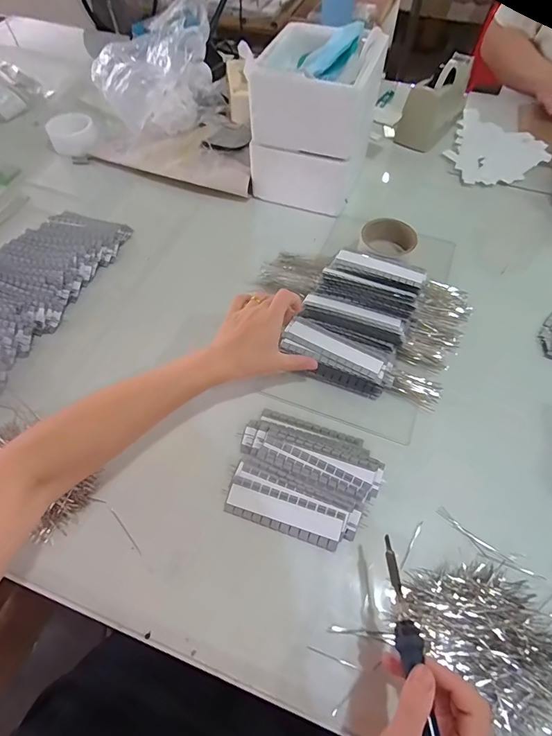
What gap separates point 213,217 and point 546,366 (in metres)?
0.59

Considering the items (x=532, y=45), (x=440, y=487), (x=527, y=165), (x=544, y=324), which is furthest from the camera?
(x=532, y=45)

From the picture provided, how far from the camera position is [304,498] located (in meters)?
0.44

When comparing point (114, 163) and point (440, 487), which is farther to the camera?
point (114, 163)

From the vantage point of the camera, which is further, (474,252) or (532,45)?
(532,45)

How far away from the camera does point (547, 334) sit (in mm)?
571

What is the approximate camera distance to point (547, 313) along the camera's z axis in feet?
1.95

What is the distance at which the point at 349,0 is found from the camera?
32.79 inches

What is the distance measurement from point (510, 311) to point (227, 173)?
541 mm

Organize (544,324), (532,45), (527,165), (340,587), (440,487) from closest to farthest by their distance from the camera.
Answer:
1. (340,587)
2. (440,487)
3. (544,324)
4. (527,165)
5. (532,45)

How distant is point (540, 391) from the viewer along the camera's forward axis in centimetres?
52.2

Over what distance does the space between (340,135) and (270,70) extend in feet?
0.43

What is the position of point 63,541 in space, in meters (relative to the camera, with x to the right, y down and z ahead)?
(-0.223, 0.182, 0.420)

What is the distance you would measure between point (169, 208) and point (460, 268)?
0.52m

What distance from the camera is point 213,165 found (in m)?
0.76

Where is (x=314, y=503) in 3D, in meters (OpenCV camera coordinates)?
(0.042, 0.147, 0.435)

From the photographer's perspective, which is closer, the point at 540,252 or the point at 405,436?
the point at 405,436

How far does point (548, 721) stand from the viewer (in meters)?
0.35

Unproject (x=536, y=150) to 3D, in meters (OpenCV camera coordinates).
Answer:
(0.527, -0.440, 0.809)

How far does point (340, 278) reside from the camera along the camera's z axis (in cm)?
54.8

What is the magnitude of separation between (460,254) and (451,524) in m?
0.44

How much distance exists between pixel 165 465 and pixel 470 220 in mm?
645

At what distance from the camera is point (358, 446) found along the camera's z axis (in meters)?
0.48
